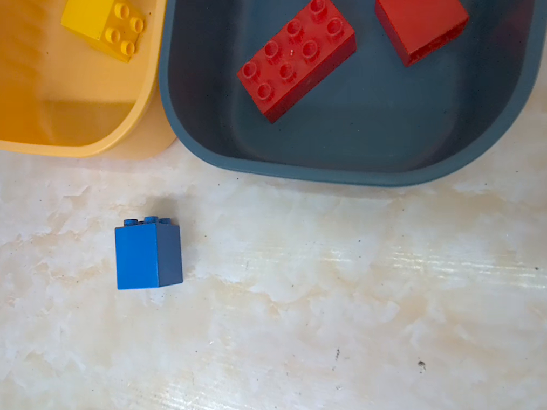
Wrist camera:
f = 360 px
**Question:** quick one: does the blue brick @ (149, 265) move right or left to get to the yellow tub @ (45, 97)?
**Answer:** Left.

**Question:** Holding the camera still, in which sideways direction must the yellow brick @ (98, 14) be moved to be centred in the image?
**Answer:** Right.

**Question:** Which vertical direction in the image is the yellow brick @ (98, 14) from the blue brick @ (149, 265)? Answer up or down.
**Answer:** Up.

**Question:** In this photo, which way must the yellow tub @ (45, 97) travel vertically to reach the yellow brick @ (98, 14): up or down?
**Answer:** Up.

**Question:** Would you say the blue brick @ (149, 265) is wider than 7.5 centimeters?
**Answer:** Nope.

